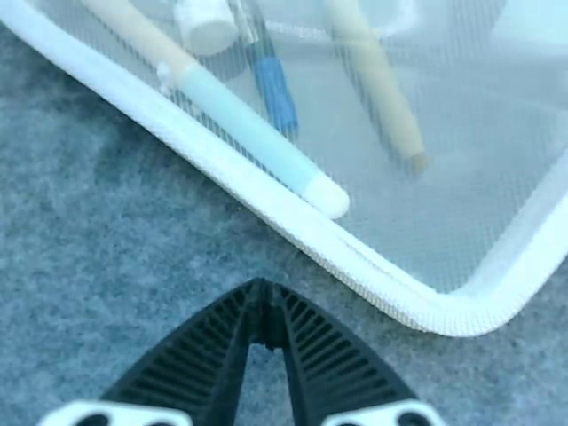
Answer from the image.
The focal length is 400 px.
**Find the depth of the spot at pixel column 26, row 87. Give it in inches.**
6.1 in

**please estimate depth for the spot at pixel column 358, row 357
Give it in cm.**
9.1 cm

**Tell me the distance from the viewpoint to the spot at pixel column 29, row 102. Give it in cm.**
15.4 cm

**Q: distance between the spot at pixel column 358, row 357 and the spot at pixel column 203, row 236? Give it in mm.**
74 mm

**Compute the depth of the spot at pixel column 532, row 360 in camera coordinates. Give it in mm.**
132 mm

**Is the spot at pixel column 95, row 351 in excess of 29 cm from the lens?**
No

